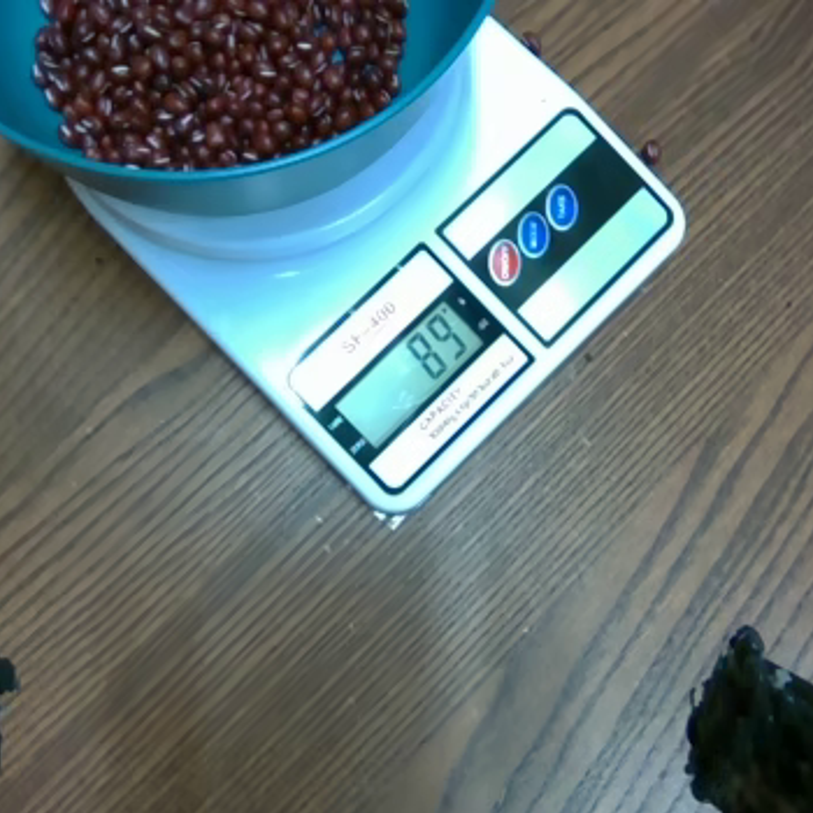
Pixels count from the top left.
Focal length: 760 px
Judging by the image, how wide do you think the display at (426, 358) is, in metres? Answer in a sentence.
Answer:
The real width of the display at (426, 358) is roughly 0.021 metres.
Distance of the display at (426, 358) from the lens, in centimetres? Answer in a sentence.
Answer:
The distance from the camera to the display at (426, 358) is 25.4 centimetres.
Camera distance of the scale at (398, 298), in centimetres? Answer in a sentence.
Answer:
From the viewpoint of this photo, the scale at (398, 298) is 25.5 centimetres away.
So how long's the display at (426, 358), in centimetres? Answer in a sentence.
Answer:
The longest measurement of the display at (426, 358) is around 5.1 centimetres.
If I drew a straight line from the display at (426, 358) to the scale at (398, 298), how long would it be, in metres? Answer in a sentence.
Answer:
In the real scene, the display at (426, 358) and the scale at (398, 298) are separated by 0.022 metres, point to point.
